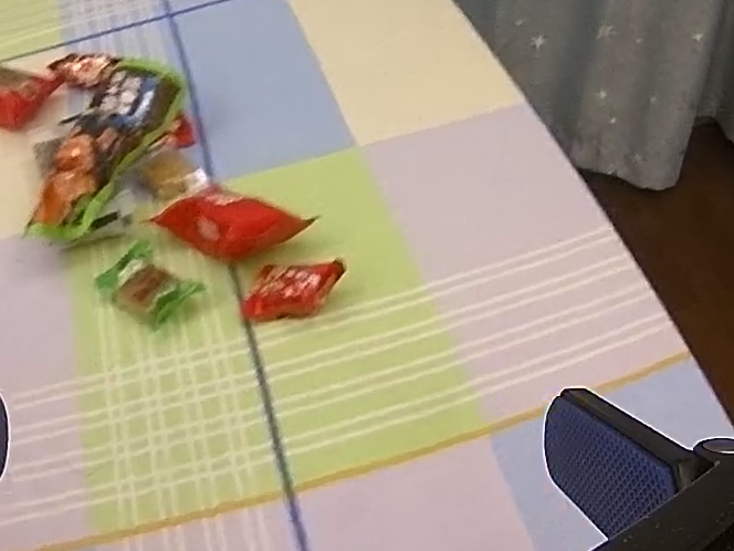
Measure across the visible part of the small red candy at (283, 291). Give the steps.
Actual span ≈ 3.6 cm
Opposite edges: (247, 294), (332, 288)
Span in pixels = √((332 - 247)² + (294 - 288)²) = 85 px
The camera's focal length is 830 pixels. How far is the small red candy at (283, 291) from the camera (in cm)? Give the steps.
Depth = focal length · actual span / span in pixels = 830 · 3.6 / 85 = 35.2 cm
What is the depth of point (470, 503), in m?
0.276
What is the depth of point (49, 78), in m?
0.482
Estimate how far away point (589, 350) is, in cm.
31.8
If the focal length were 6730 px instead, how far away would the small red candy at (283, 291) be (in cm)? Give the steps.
Depth = focal length · actual span / span in pixels = 6730 · 3.6 / 85 = 285.0 cm
